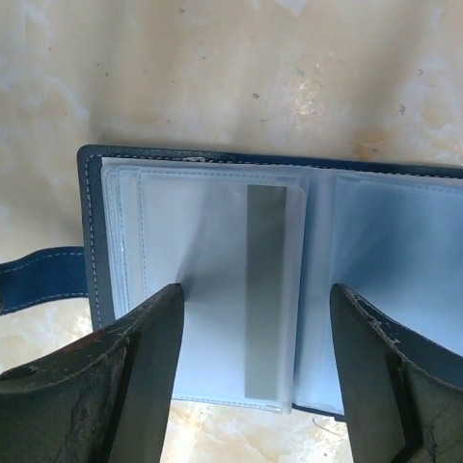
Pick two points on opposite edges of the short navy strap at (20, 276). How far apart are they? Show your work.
Physical span ≈ 1.7 cm
Edges: (17, 259), (26, 306)
Apparent span = √((26 - 17)² + (306 - 259)²) = 48 px
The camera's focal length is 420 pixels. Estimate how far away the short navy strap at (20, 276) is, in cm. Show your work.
Depth = focal length · physical span / apparent span = 420 · 1.7 / 48 = 14.9 cm
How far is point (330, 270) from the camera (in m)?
0.146
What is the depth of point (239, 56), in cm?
13.7
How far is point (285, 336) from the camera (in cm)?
15.4
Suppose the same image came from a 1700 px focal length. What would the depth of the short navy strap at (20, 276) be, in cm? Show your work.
Depth = focal length · physical span / apparent span = 1700 · 1.7 / 48 = 60.2 cm
